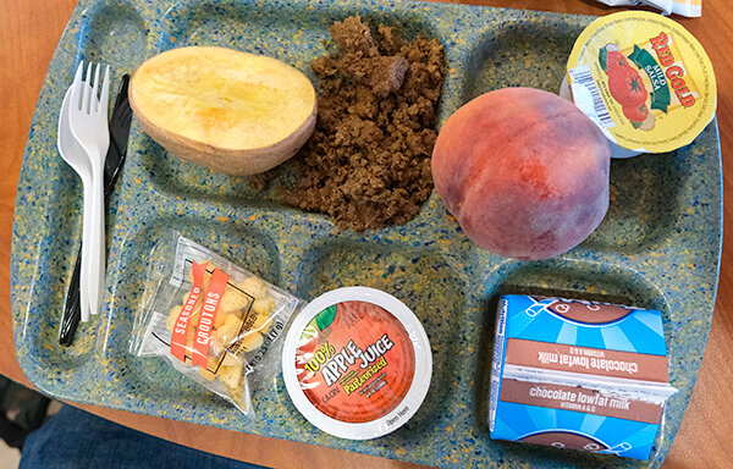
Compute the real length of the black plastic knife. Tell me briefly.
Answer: Around 153 mm long.
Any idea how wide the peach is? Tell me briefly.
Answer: Probably around 70 mm.
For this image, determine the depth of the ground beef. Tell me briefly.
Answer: Estimated at 311 mm.
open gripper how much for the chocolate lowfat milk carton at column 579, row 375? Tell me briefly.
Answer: Maybe 66 mm.
